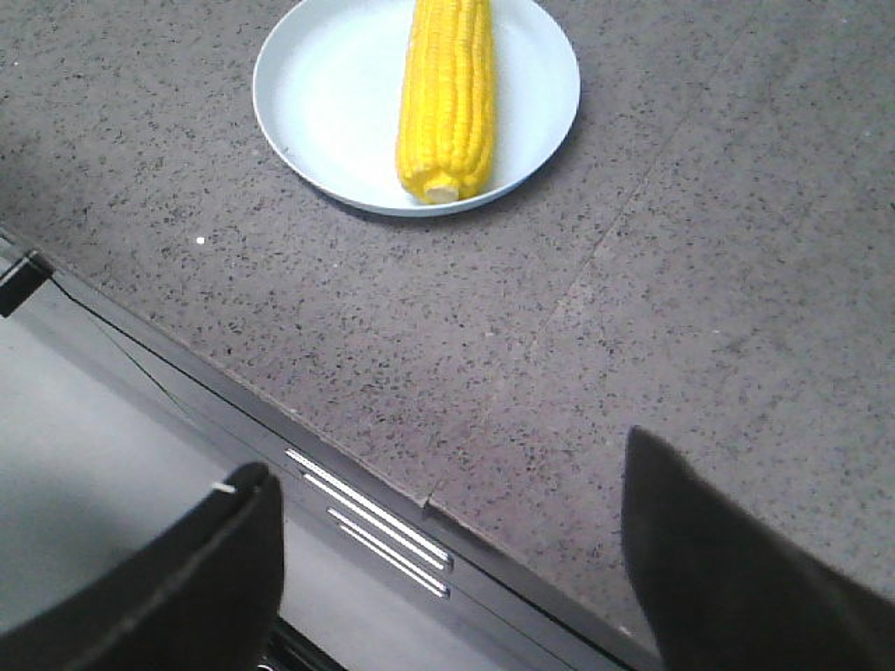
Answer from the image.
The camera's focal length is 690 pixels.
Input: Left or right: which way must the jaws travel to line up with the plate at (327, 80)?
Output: Should be left.
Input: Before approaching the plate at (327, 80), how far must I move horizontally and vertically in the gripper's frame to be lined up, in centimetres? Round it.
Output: The gripper should go 7 cm to the left and 6 cm up.
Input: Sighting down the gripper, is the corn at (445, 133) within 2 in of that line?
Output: yep
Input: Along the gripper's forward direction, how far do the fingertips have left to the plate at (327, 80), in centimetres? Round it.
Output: 34 cm.
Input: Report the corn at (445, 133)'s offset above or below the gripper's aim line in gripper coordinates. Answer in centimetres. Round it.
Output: In the gripper's frame, the vertical correction needed to align with the corn at (445, 133) is 4 cm up.
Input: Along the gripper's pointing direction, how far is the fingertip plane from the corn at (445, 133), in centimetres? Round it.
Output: 25 cm ahead.
